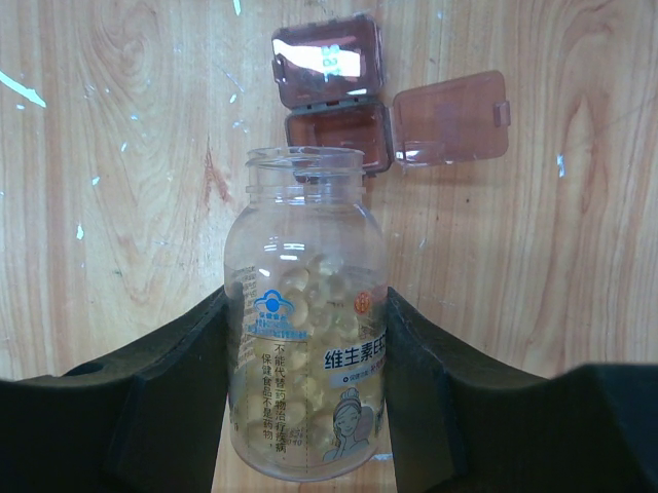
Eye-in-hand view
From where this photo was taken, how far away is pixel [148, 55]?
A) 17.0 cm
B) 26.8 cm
A
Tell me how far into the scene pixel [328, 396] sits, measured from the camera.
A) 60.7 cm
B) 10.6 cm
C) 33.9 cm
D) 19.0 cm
B
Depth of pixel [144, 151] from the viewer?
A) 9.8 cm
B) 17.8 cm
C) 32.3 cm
B
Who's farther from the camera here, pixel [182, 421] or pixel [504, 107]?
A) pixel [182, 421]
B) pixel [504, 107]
B
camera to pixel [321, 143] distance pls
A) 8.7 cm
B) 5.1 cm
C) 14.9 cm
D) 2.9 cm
C
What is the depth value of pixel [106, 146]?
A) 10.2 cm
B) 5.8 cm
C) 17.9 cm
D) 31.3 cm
C
